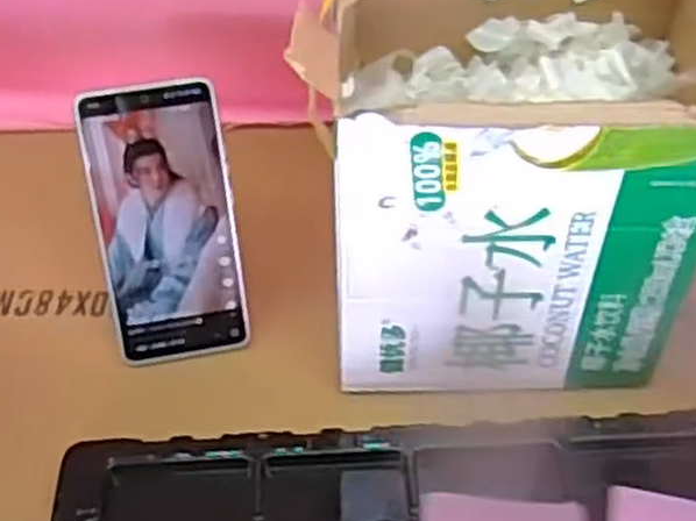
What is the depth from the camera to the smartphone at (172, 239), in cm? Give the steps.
Edge pixels: (144, 84), (193, 356)
Real size across the line of sight ≈ 16.1 cm
Size in the image = √((193 − 144)² + (356 − 84)²) = 276 px
Focal length ≈ 930 px
Distance from the camera = focal length × real size / size in the image = 930 × 16.1 / 276 = 54.3 cm
